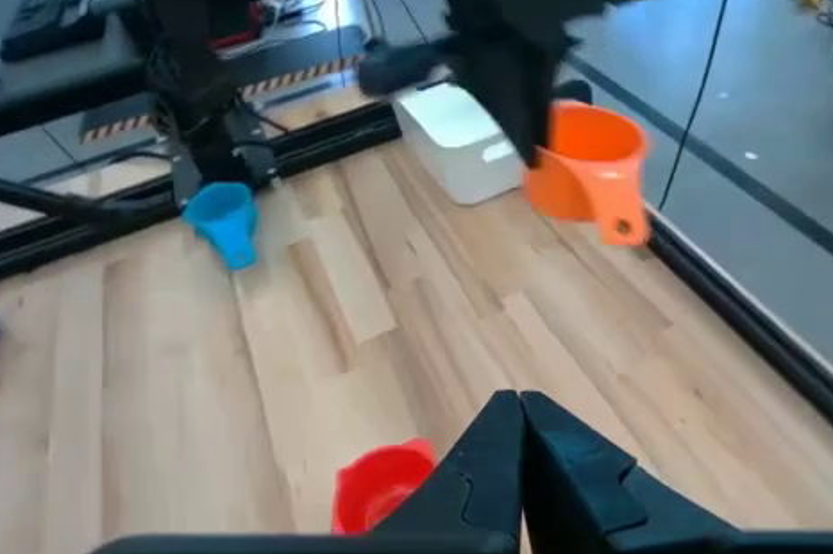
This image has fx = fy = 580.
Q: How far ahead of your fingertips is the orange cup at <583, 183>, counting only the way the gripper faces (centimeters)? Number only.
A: 26.6
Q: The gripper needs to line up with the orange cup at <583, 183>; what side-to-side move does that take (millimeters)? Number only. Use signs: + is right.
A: 60
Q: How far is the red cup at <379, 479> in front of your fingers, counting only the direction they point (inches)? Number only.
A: 9.6
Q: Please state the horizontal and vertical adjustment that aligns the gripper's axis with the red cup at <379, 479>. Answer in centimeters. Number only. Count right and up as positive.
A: (-7.3, -19.6)
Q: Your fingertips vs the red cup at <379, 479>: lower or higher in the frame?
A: higher
